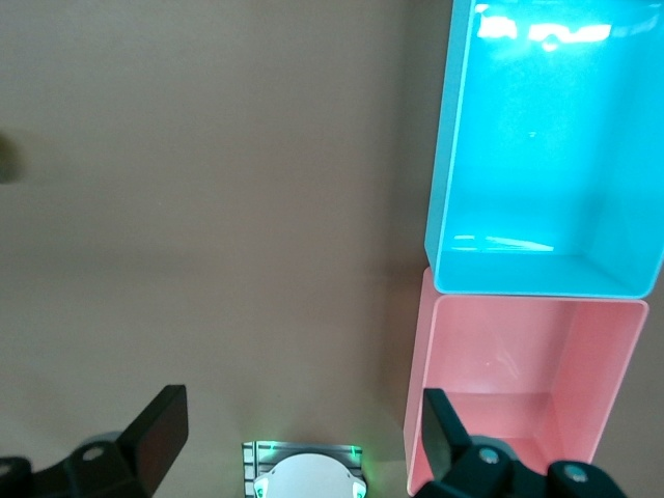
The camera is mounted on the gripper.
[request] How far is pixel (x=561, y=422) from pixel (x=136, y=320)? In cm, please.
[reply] 63.3 cm
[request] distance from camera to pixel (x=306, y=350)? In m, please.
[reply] Around 0.584 m.
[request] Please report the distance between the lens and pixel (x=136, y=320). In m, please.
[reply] Estimated at 0.565 m.
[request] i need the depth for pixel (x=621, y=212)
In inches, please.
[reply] The depth is 18.5 in.
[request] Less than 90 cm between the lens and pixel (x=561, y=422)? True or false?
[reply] True.
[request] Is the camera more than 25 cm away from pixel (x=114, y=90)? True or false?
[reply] True.
